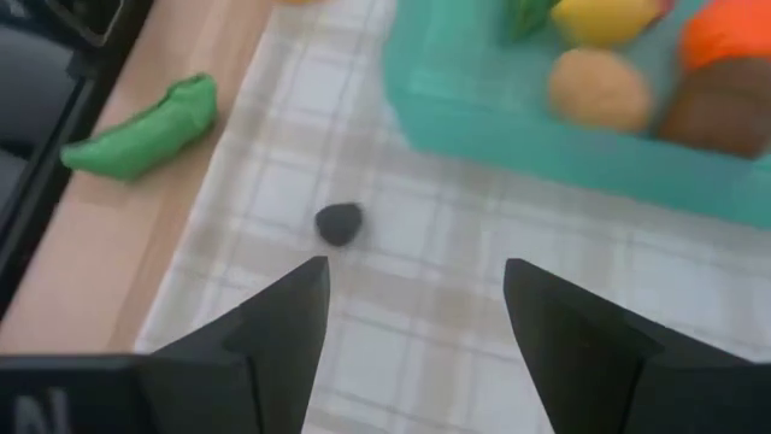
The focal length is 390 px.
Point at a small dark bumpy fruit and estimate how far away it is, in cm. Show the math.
Position in the image: (341, 217)
Endpoints: (317, 227), (361, 223)
Size in pixels = √((361 - 317)² + (227 - 223)²) = 44 px
Physical size ≈ 2.6 cm
Distance = focal length · physical size / size in pixels = 390 · 2.6 / 44 = 23.0 cm
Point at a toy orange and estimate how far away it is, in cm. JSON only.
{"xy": [727, 31], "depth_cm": 20.8}
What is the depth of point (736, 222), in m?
0.214
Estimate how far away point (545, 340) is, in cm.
8.1
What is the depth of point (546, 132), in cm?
18.0
